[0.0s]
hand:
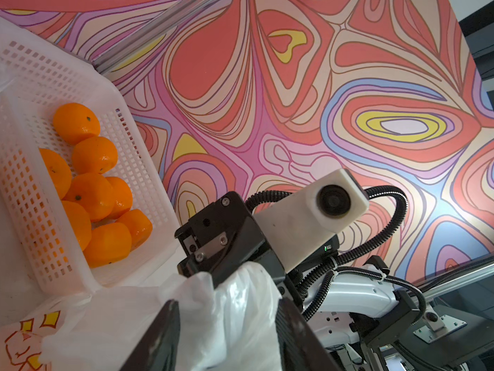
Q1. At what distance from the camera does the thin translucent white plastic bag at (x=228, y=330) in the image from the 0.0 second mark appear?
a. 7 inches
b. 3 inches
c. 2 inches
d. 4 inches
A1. d

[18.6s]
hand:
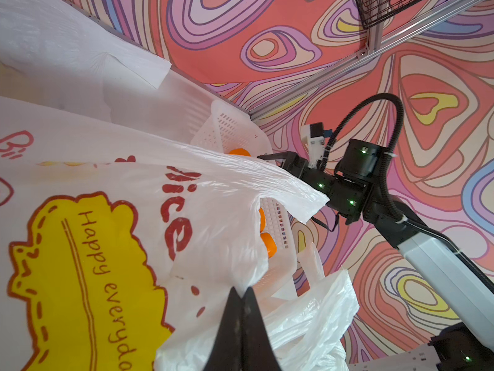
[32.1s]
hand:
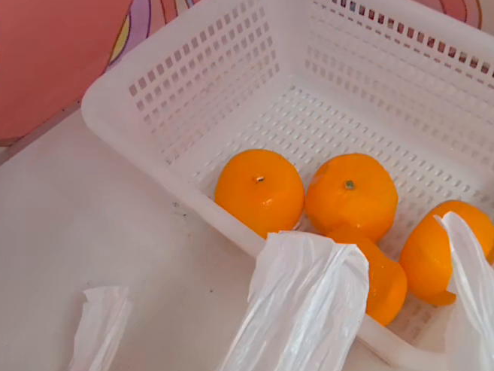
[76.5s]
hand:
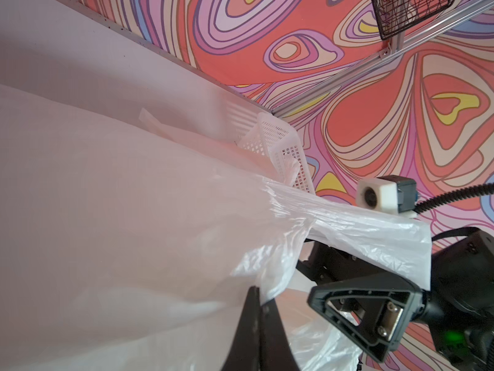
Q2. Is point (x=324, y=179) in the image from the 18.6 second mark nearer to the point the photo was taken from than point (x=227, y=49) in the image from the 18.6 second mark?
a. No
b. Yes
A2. b

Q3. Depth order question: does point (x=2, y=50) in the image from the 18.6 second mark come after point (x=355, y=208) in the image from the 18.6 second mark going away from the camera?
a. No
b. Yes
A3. a

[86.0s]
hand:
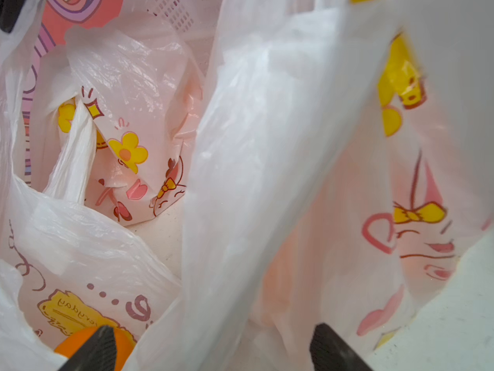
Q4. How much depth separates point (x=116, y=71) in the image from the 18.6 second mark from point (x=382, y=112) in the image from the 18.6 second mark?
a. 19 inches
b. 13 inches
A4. b

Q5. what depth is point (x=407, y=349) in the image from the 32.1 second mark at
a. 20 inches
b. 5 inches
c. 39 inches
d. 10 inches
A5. d

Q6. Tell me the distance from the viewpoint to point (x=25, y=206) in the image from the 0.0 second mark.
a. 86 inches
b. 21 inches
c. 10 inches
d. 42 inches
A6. c

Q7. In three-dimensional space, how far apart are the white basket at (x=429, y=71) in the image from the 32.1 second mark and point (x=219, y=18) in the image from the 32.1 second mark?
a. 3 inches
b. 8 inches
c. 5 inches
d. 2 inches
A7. b

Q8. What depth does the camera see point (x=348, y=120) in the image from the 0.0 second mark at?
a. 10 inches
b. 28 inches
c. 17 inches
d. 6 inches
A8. b

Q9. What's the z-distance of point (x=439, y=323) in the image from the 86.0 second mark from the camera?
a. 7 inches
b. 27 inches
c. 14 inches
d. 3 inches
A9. a

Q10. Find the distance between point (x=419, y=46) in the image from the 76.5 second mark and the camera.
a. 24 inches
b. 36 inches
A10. a

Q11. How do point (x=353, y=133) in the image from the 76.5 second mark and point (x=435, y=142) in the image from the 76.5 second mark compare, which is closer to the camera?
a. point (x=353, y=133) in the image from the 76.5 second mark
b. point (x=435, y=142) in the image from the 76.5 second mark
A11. b

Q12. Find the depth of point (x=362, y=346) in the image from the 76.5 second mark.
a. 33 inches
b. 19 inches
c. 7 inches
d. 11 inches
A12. c

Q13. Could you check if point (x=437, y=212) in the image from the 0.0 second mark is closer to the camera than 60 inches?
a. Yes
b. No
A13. a

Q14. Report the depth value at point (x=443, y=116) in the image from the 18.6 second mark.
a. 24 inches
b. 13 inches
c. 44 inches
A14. a

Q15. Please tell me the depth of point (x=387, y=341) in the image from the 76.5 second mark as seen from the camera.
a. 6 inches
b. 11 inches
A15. a

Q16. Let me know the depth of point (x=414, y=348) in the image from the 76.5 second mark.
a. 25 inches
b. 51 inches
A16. a

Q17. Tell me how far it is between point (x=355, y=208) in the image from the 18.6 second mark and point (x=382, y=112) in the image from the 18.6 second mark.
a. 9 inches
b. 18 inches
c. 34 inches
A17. b

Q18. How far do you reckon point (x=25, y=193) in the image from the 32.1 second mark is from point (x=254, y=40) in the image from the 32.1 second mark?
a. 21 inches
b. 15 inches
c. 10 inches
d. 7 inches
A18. c

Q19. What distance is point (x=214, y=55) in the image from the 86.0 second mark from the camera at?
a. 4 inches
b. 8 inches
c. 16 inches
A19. a

